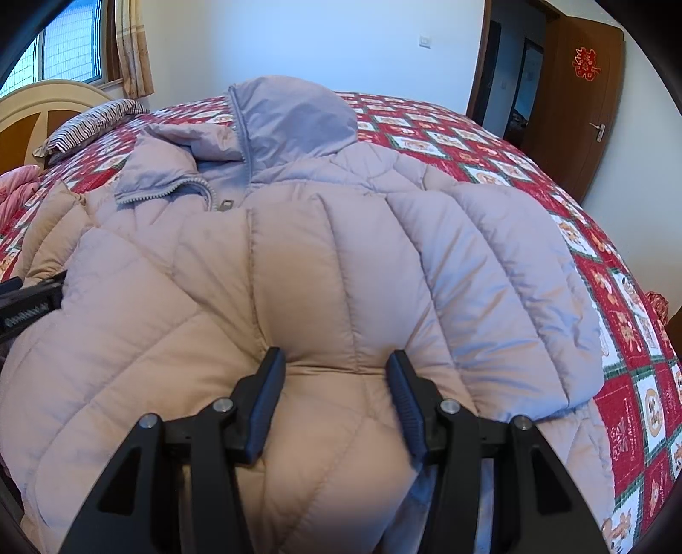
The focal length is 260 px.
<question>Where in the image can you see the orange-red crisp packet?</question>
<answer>can't see any orange-red crisp packet</answer>
